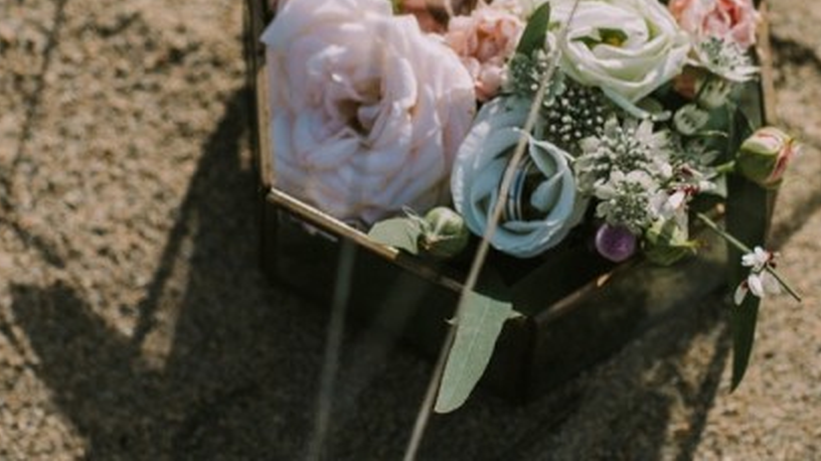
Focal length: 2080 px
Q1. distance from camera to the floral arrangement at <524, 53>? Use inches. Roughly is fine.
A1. The depth is 22 inches.

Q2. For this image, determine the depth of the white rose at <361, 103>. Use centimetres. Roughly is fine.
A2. The camera is 57 centimetres from the white rose at <361, 103>.

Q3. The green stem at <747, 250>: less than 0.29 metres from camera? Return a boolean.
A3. False

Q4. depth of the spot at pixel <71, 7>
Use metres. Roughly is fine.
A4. 0.69 metres from the camera.

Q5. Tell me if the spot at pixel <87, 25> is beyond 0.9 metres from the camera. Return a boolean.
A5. False

